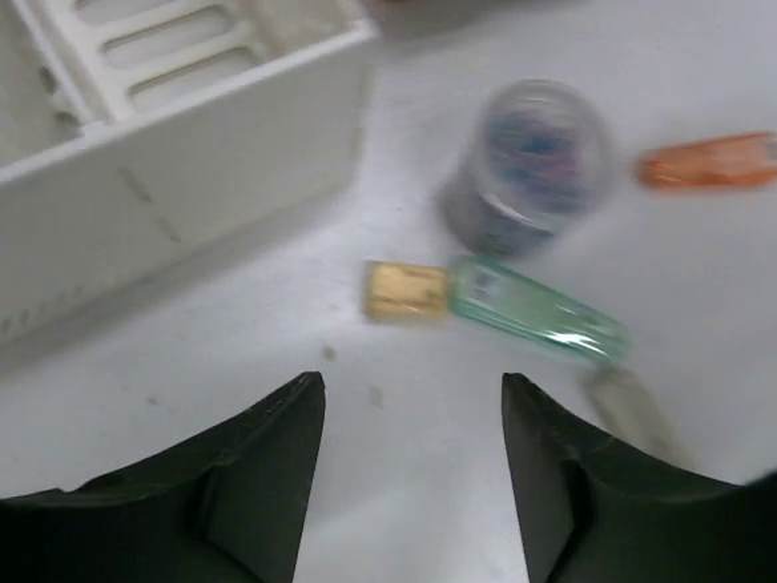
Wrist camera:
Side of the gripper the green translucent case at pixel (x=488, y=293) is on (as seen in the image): right
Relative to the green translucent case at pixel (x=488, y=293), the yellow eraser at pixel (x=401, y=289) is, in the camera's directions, 4 cm to the left, 0 cm up and 1 cm back.
